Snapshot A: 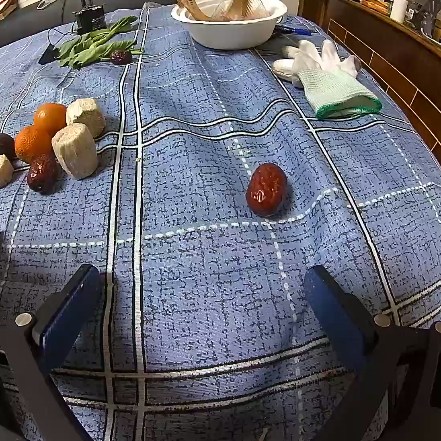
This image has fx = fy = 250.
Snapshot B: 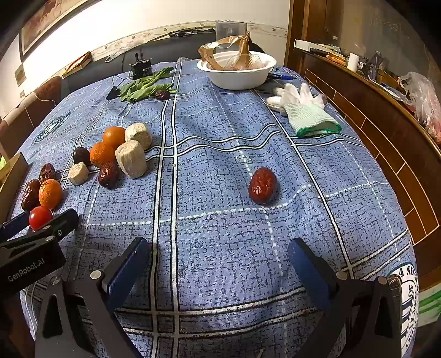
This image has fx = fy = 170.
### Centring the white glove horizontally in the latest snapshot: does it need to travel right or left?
Left

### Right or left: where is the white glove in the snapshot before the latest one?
Right

